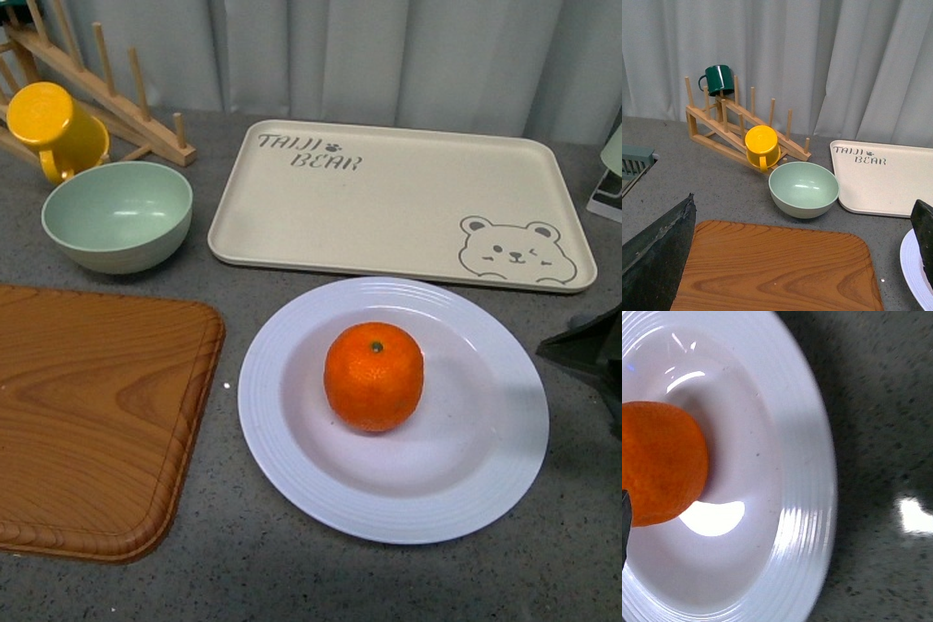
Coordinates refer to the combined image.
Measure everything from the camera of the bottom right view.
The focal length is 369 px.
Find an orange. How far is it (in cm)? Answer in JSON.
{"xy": [639, 463], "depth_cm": 17.7}
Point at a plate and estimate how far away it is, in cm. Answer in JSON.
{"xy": [805, 412], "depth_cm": 15.2}
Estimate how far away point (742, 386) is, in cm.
19.9
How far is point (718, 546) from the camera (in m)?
0.213
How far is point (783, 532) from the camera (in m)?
0.157
